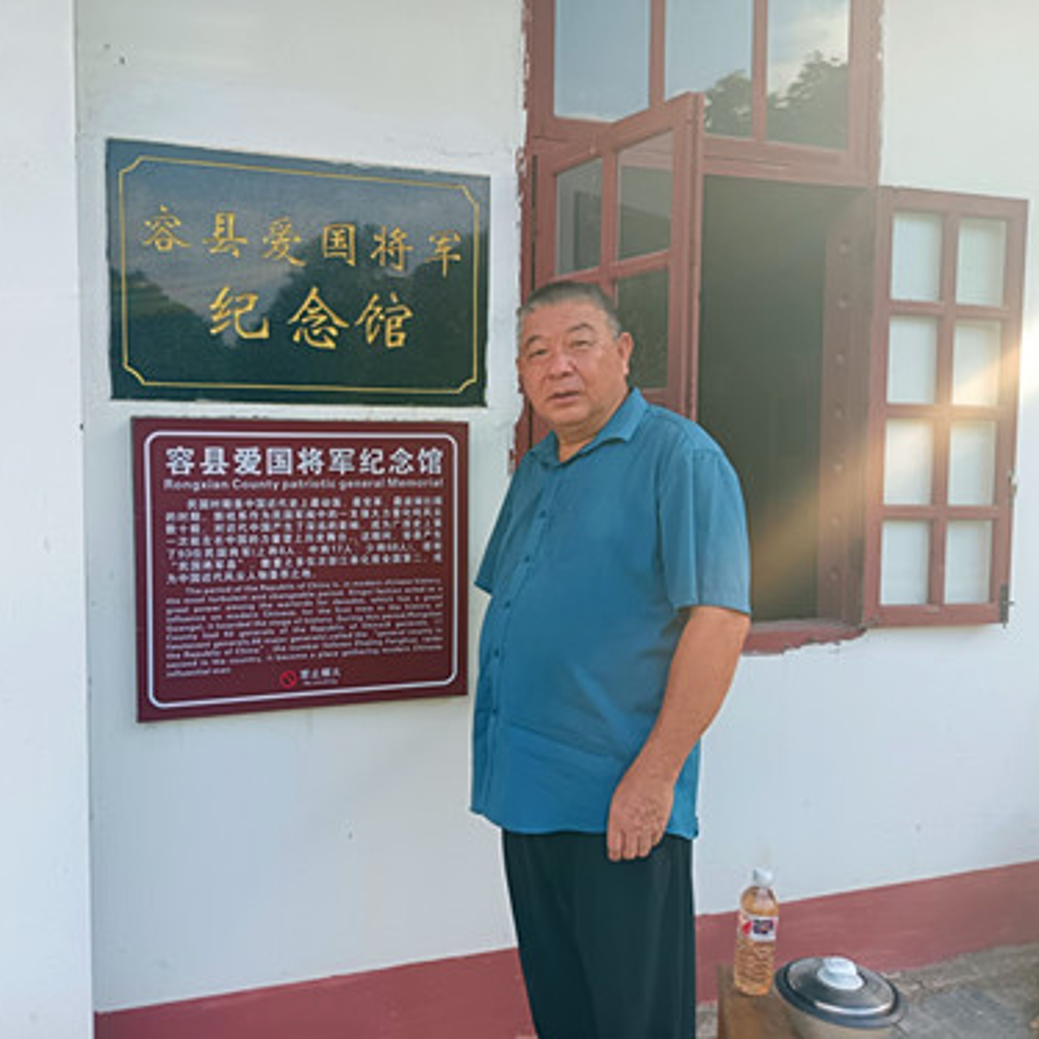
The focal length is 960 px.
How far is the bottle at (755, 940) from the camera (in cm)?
174.8
